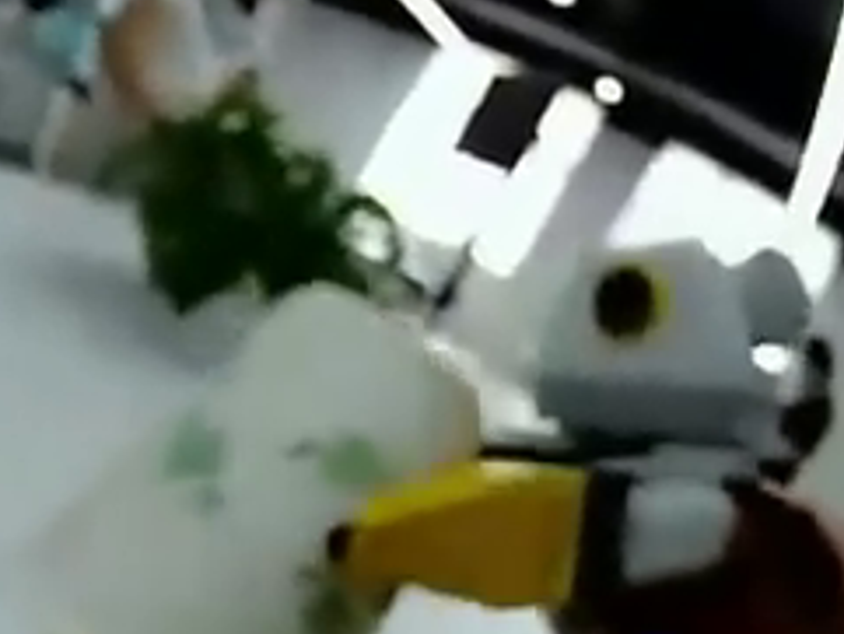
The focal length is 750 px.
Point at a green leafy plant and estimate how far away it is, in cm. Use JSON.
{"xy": [250, 194], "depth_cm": 78.9}
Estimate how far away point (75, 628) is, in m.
0.109
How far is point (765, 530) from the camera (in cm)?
18.4
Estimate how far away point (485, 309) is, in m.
5.587
